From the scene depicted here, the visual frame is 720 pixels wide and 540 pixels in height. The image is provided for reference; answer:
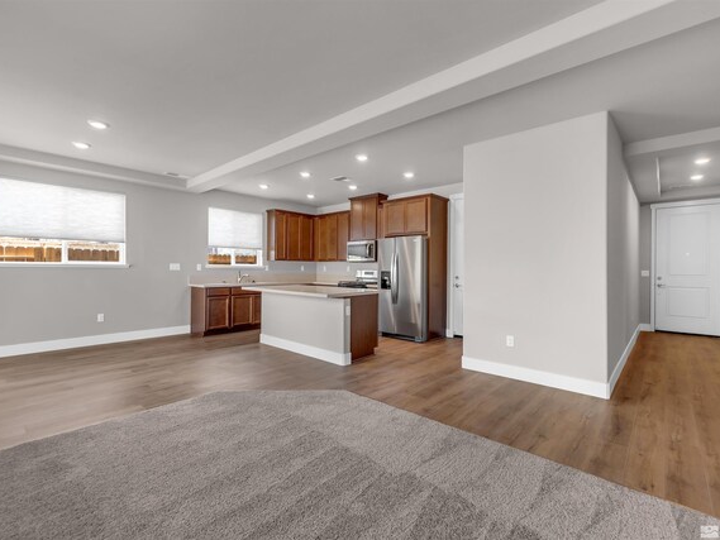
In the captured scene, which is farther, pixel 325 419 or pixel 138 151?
pixel 138 151

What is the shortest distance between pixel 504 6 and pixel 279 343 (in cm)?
462

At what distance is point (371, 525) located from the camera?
163cm

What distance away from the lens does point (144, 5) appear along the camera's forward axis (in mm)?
2006

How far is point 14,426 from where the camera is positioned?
254 cm

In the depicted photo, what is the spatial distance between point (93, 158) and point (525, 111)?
5.48 m

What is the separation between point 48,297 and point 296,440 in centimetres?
477

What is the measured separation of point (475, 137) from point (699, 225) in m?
5.43

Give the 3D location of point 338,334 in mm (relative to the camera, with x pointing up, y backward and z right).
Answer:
(-818, -4433, -281)

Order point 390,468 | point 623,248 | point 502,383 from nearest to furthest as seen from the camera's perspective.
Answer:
point 390,468, point 502,383, point 623,248

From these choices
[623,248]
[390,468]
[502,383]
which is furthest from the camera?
[623,248]

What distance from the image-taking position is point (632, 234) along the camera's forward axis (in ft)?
18.7

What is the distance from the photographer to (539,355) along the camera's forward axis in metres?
3.67

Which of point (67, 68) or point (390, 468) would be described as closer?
point (390, 468)

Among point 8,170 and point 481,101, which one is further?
point 8,170

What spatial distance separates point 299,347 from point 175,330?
2.77 m

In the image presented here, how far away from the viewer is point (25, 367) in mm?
4027

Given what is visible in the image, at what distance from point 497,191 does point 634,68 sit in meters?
1.51

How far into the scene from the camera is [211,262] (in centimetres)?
685

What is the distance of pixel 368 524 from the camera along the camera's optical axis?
1634 mm

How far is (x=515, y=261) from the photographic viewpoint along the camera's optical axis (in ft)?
12.5

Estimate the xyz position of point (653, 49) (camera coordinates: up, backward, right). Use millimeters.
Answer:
(1464, -2416, 1947)

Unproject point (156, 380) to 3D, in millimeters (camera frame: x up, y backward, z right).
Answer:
(-1173, -3652, -2174)
